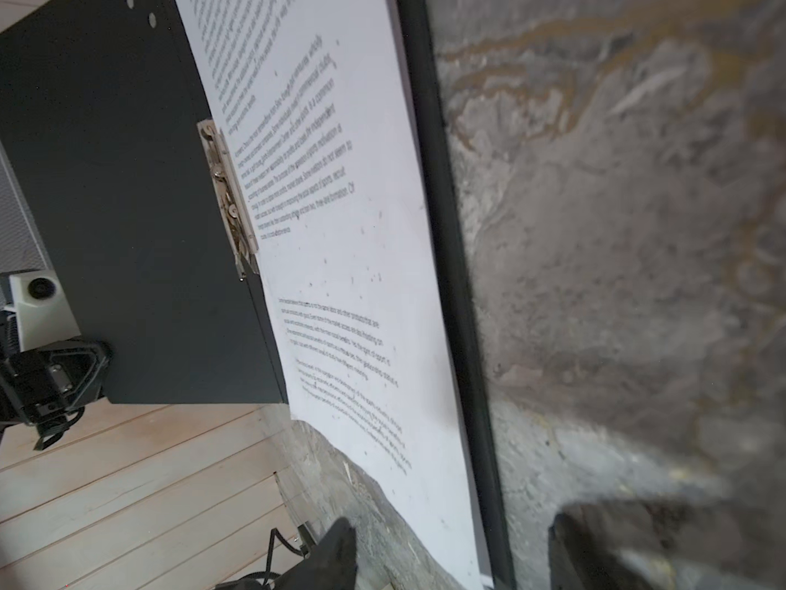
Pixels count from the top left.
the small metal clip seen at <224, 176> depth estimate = 227 mm
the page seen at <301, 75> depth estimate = 118 mm
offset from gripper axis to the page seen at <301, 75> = left: 44 mm, up: 101 mm
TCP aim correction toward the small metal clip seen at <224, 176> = left: 133 mm, up: 61 mm
